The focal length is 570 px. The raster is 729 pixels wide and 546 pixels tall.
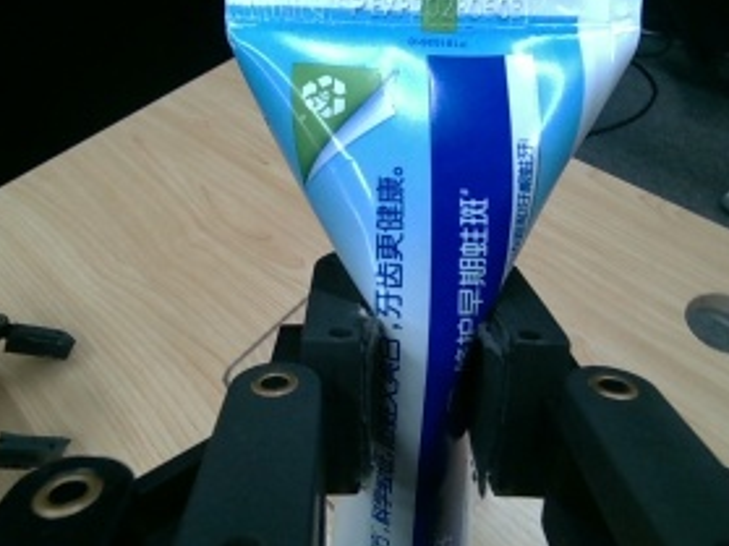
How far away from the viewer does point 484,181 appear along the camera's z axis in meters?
0.07

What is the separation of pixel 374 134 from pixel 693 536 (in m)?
0.05

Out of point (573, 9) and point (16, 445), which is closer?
point (573, 9)

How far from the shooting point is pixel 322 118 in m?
0.07

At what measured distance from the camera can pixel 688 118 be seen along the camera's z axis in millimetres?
1490

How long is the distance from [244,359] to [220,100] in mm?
318

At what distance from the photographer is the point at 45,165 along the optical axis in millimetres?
542

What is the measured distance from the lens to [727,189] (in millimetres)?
1324

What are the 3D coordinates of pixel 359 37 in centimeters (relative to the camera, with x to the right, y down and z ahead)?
(-0.1, -2.9, 7.0)

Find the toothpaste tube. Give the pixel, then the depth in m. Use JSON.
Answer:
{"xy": [440, 160], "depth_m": 0.072}

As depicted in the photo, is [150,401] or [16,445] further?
[150,401]

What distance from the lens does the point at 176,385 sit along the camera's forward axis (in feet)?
1.25

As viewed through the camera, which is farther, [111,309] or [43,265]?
[43,265]

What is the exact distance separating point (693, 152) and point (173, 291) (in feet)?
4.62

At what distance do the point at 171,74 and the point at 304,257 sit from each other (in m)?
0.79

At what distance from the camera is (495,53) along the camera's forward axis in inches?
2.75

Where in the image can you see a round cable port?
(722, 320)

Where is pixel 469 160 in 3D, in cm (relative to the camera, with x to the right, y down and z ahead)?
(1.3, -1.4, 7.2)

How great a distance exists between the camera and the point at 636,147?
1.44 metres
